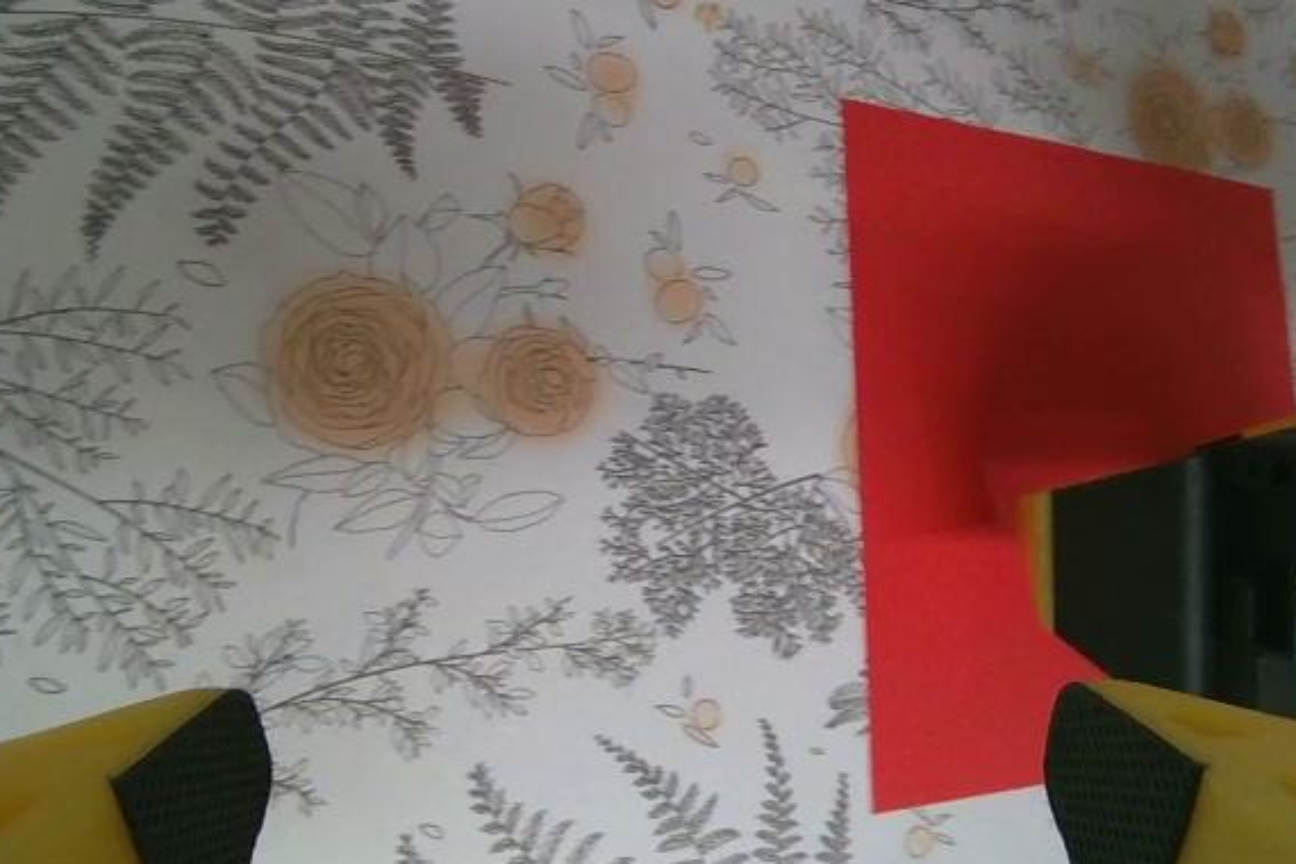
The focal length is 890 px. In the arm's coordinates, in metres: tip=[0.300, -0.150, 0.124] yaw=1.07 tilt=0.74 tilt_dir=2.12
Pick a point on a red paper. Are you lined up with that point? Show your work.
Red paper: pixel (1072, 310)
Spot straight below the gripper: (444, 642)
Error right in the image ≈ 0.196 m
Error up in the image ≈ 0.092 m
Image right, in the arm's axes = (cos(yaw), sin(yaw)) = (cos(1.07), sin(1.07)) = (0.480, 0.877)
Image up, in the arm's axes = (-sin(yaw), cos(yaw)) = (-0.877, 0.480)
Move = error right × image right + error up × image up = 0.196 × (0.480, 0.877) + 0.092 × (-0.877, 0.480) = (0.013, 0.216) m
Target = tip + move = (0.300, -0.150) + (0.013, 0.216) = (0.313, 0.066) m
Distance to move = √(0.013² + 0.216²) = 0.216 m
Lined up (within 0.02 m)? 0.216 ≥ 0.02, so no
